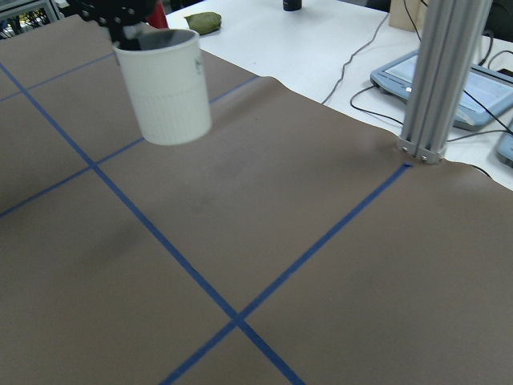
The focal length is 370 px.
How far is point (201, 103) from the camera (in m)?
0.415
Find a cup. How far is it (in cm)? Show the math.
Position in the image: (163, 72)
Opposite edges: (131, 99), (203, 75)
Size in the image = √((203 − 131)² + (99 − 75)²) = 76 px
True size ≈ 8.2 cm
Distance from the camera = focal length × true size / size in the image = 370 × 8.2 / 76 = 39.9 cm
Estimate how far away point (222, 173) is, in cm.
60.9
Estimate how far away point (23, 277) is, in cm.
49.9
